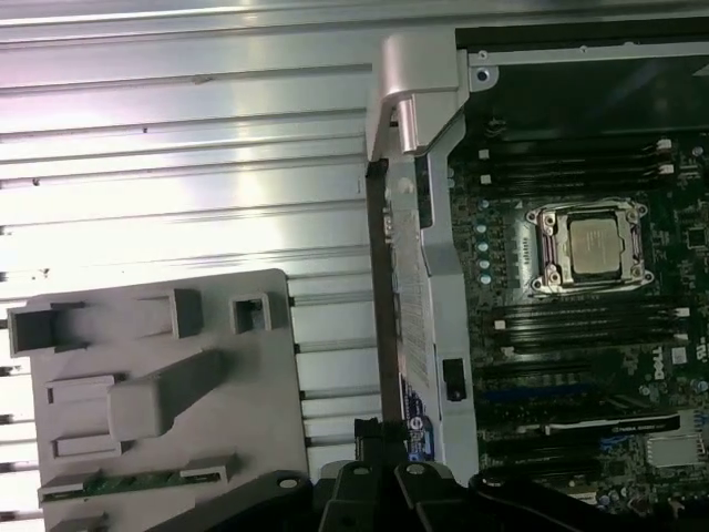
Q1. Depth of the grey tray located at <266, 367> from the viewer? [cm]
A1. I'd say 36.4 centimetres.

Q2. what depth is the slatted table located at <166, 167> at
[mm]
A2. The slatted table located at <166, 167> sits about 375 millimetres away.

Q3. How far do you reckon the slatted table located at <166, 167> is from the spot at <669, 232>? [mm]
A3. That's roughly 429 millimetres.

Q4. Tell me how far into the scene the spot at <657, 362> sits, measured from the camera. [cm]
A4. Roughly 35.9 centimetres.

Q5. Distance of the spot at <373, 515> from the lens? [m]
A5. It's 0.089 metres away.

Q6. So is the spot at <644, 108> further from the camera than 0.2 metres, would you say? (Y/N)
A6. Y

